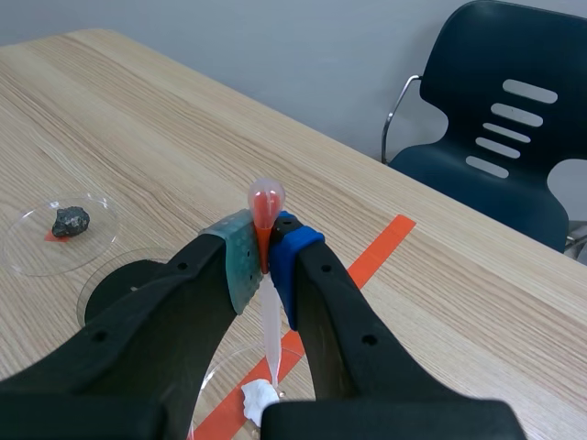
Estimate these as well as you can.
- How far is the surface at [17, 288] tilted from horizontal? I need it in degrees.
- 0°
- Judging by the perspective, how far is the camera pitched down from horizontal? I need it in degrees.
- 45°
